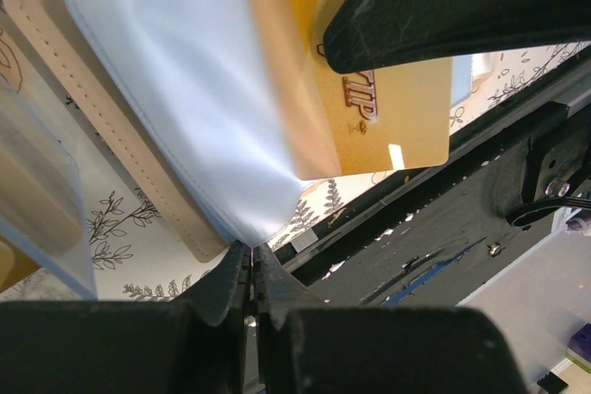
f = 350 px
To grasp the tan leather-like folding card holder at 111,139, the jaws have to slide left.
Taken left-right from the claw, the orange-yellow plastic credit card at 390,115 is located 4.8 centimetres right.
Depth-wise, along the approach, the orange-yellow plastic credit card at 390,115 lies in front of the fingers by 1.7 centimetres.
